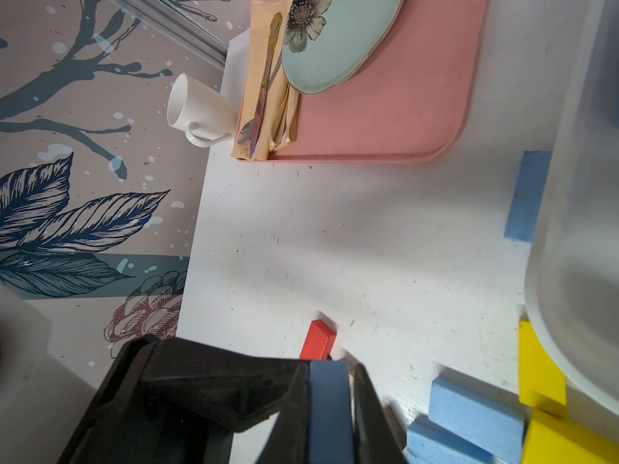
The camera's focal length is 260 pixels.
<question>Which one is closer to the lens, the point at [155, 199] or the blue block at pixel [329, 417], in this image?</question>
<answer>the blue block at pixel [329, 417]</answer>
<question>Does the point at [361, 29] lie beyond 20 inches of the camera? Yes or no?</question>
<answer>no</answer>
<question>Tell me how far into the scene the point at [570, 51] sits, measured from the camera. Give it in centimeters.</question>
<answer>about 17.0 centimeters</answer>
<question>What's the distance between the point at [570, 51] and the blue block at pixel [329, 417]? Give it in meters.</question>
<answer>about 0.267 meters</answer>
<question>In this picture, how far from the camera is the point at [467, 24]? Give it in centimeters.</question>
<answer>about 22.1 centimeters</answer>
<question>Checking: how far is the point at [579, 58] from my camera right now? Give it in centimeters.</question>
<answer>about 12.1 centimeters</answer>
